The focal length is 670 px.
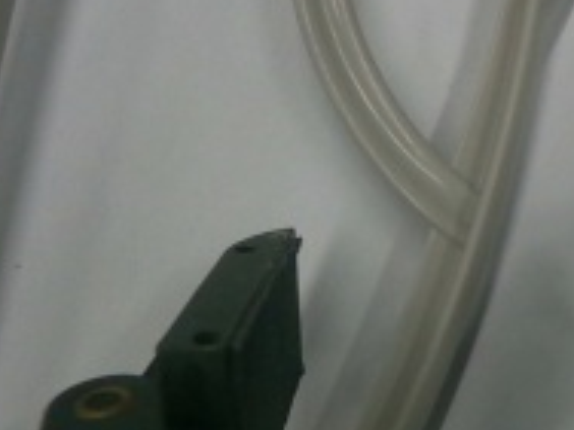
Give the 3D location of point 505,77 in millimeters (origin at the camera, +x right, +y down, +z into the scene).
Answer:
(40, -25, 118)

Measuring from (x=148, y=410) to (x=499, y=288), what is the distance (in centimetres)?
7.2

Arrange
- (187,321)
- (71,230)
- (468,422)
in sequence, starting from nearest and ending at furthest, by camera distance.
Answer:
(187,321) < (468,422) < (71,230)

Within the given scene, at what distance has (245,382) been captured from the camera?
0.233 feet

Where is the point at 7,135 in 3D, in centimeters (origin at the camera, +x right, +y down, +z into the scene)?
(-5.3, -1.5, 13.9)

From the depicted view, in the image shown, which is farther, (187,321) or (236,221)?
(236,221)

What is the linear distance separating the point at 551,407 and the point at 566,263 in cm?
2.6

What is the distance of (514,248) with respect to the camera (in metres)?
0.116

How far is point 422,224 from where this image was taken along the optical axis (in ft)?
0.393

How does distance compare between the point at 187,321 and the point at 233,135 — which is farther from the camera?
the point at 233,135

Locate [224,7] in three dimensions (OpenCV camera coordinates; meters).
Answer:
(-0.012, -0.041, 0.136)

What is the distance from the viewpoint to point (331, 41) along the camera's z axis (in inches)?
4.97

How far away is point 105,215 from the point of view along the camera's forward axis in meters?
0.132

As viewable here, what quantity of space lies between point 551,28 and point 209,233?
7.6 cm

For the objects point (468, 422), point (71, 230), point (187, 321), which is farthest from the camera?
point (71, 230)

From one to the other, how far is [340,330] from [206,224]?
3.2cm

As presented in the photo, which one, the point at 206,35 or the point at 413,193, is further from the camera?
the point at 206,35

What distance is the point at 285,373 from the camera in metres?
0.089

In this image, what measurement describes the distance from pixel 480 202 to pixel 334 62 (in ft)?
0.125

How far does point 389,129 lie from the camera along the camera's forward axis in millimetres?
120

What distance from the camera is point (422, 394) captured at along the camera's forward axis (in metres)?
0.111

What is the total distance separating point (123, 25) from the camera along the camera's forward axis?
139 mm

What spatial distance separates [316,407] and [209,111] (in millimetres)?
59
